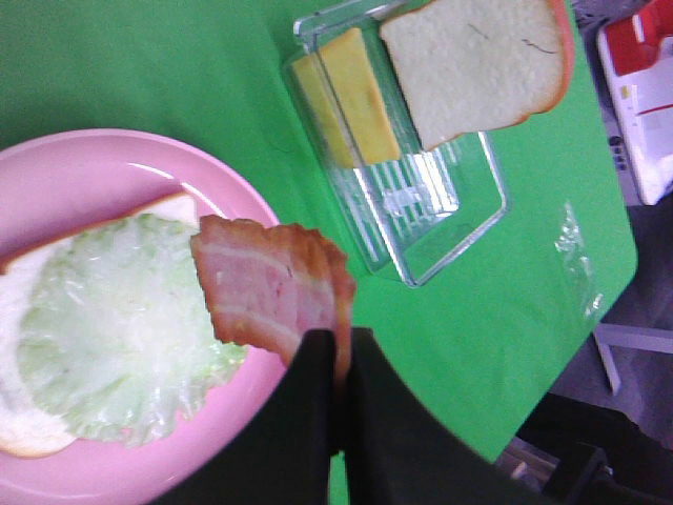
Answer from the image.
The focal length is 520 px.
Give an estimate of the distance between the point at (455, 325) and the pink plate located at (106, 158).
32.7 cm
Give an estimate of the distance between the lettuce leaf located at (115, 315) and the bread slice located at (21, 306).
4.1 cm
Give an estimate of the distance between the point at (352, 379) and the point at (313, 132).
30.0 cm
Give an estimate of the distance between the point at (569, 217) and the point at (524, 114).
26.5 cm
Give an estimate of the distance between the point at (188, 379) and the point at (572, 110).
52.4 cm
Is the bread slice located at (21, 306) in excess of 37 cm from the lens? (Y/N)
N
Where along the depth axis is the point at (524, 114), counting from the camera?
37.5 cm
